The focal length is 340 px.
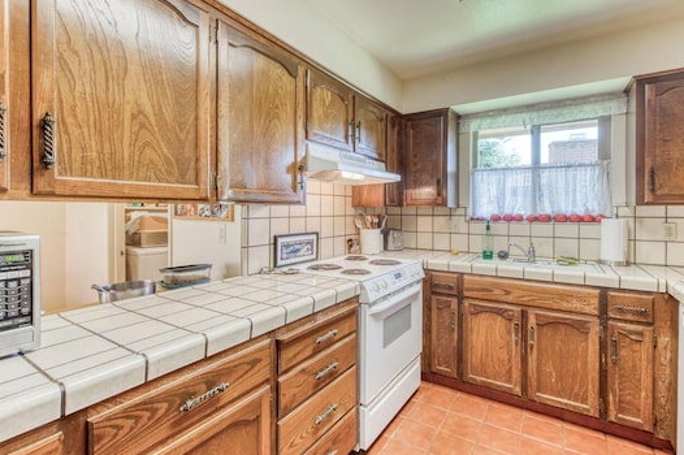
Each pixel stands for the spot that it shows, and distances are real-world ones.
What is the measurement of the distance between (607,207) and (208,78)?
254 cm

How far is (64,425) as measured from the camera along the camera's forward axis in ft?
2.57

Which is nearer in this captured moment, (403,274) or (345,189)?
(403,274)

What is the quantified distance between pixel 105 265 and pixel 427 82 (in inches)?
96.6

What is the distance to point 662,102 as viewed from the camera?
5.78 feet

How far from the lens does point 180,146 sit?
1257mm

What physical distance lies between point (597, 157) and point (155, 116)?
2661 millimetres

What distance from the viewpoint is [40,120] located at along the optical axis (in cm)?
93

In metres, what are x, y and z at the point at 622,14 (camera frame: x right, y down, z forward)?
(1.52, -1.15, 1.68)

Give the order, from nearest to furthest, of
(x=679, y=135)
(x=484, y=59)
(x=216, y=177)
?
(x=216, y=177), (x=679, y=135), (x=484, y=59)

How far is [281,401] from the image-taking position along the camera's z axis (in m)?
1.29

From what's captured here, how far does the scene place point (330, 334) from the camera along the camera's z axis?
1.51 metres

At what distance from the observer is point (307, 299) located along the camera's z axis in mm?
1404

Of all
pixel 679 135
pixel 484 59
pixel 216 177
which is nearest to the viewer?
pixel 216 177

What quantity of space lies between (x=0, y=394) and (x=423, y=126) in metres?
2.57

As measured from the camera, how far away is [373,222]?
281 centimetres

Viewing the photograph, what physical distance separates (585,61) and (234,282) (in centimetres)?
241

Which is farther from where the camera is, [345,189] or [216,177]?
[345,189]

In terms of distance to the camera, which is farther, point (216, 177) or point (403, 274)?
point (403, 274)

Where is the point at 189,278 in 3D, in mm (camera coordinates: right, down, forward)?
(-728, 243, 1680)

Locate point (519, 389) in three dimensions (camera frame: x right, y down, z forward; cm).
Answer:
(108, 98, 204)

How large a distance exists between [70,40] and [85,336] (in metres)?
0.85

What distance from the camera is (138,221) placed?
2.06 metres
